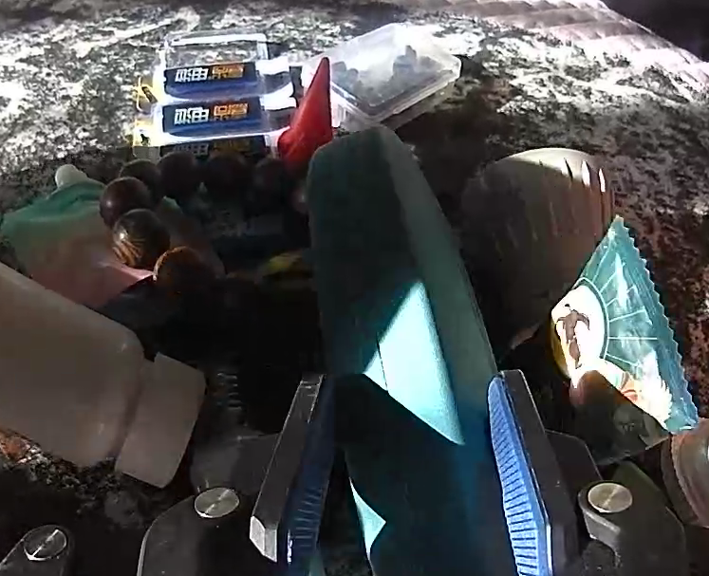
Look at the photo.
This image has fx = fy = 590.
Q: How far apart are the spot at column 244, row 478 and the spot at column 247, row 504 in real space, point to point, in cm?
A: 0.8 centimetres
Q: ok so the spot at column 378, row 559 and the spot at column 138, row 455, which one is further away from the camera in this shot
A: the spot at column 138, row 455
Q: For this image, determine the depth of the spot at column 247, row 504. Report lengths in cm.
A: 8.2 centimetres
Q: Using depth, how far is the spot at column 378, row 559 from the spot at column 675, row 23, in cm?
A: 33.8 centimetres
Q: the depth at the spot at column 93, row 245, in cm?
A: 16.3 centimetres
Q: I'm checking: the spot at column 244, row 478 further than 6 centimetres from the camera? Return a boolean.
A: true
